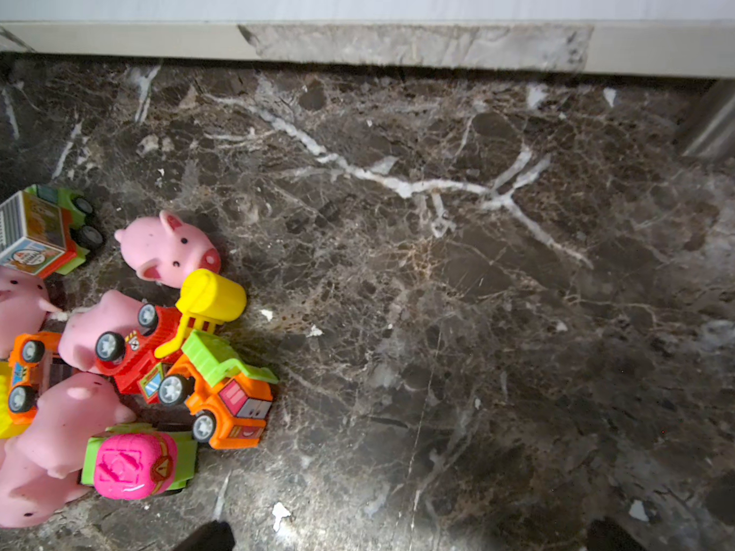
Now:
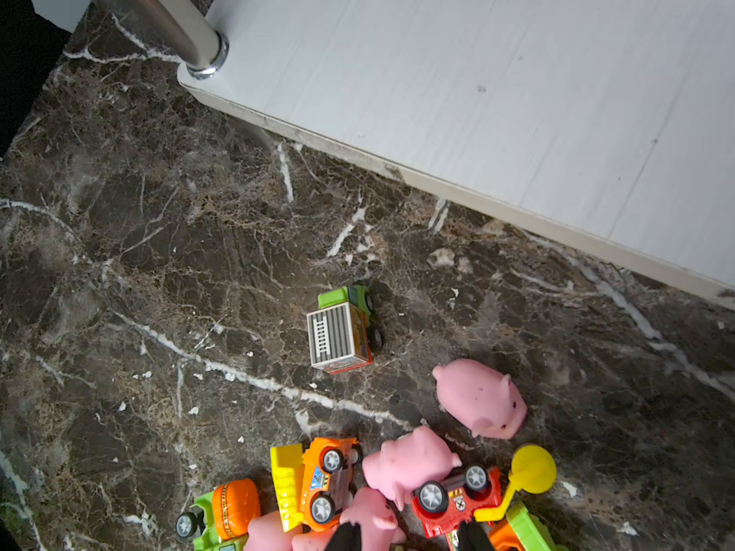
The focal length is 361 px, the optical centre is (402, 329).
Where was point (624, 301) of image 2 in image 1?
[295, 129]
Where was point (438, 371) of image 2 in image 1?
[120, 235]
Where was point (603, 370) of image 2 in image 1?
[284, 197]
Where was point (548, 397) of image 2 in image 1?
[243, 238]
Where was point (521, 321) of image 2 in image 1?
[216, 177]
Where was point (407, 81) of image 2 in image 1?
out of view
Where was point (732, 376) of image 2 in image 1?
[381, 164]
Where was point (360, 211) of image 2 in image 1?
[77, 127]
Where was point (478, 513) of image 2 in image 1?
[158, 350]
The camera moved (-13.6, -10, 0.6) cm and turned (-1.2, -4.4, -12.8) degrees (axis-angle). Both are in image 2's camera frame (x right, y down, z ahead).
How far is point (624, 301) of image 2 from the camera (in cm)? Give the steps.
In image 1: (295, 129)
Lens distortion: small, but non-square pixels can throw off triangulation
Depth by eye ≈ 19.0 cm
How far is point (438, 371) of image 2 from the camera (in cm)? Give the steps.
In image 1: (120, 235)
Lens distortion: small
Without the rotation = (120, 235) rotated by (1.2, 4.4, 12.8) degrees = (187, 177)
Parallax in x = 187 − 438 = -251 px
Pixels from centre = 187 − 402 = -215 px
Depth = (focal length × move right − pixels from centre × move ahead) / parallax = (361 × (-13.6) − (-215) × 0.6) / (-251) = (-4909.6 − (-129)) / (-251) = -4780.6 / (-251) = 19.0 cm
